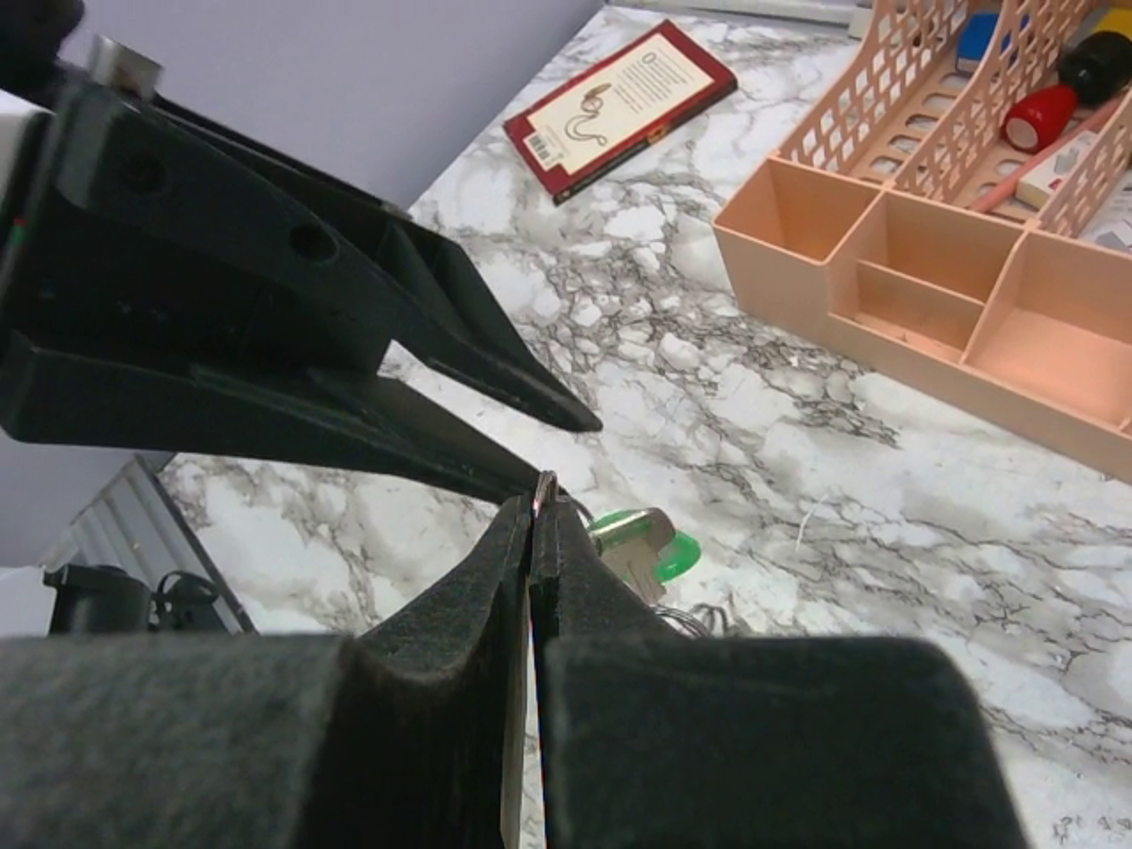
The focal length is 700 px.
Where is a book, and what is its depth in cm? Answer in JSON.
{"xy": [619, 107], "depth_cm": 65.9}
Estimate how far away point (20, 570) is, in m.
0.41
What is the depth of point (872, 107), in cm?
50.5
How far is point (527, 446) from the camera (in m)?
0.53
